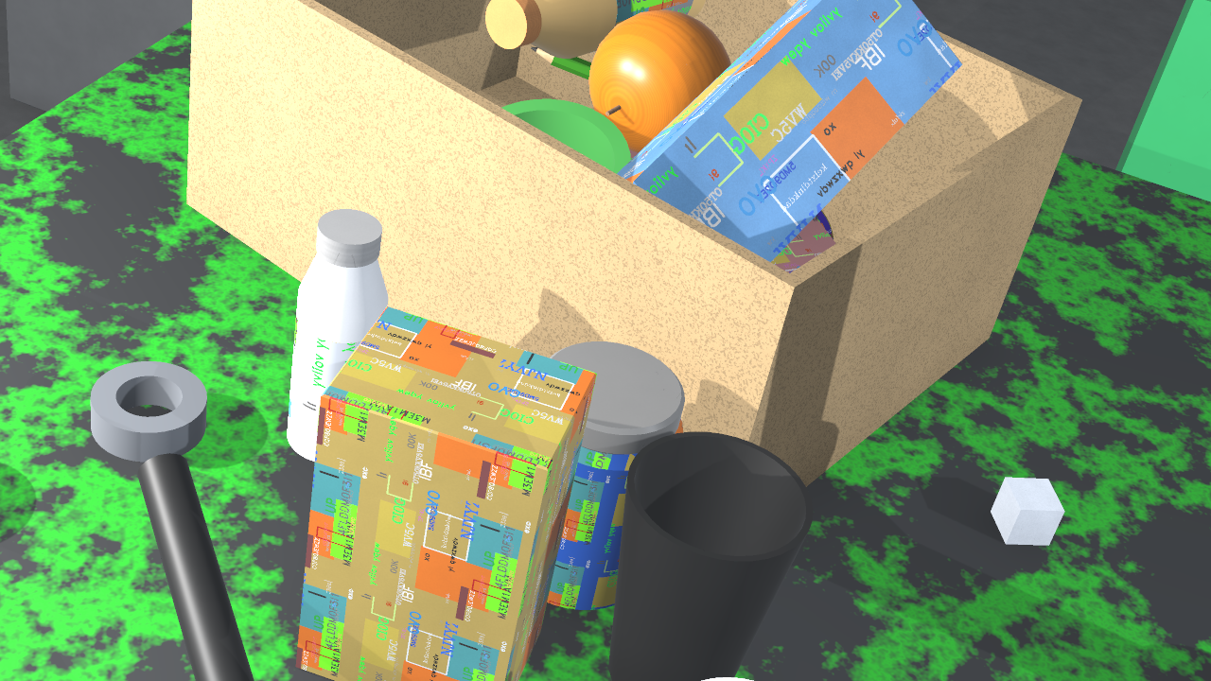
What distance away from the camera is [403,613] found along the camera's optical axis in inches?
26.92

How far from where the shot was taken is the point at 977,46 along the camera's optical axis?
3.42 m

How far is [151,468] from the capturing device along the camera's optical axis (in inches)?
27.61

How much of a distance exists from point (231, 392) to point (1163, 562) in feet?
1.65

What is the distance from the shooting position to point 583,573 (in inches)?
29.82

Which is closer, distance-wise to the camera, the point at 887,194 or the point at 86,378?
the point at 86,378

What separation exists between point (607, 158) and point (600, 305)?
0.13m

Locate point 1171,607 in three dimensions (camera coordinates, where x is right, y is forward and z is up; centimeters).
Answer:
(29.4, 85.5, -13.9)

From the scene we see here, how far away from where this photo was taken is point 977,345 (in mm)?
1016

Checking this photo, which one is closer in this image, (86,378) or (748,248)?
(748,248)

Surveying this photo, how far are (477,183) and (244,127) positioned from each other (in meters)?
0.18

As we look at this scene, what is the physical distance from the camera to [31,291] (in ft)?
2.95

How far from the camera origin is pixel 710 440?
723mm

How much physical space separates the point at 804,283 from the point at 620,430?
0.346ft

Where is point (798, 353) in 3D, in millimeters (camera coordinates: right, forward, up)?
(90, 768, -6)

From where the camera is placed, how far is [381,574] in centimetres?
67.5

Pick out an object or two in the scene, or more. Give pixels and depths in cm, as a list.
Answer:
- block (1026, 511): 85.9 cm
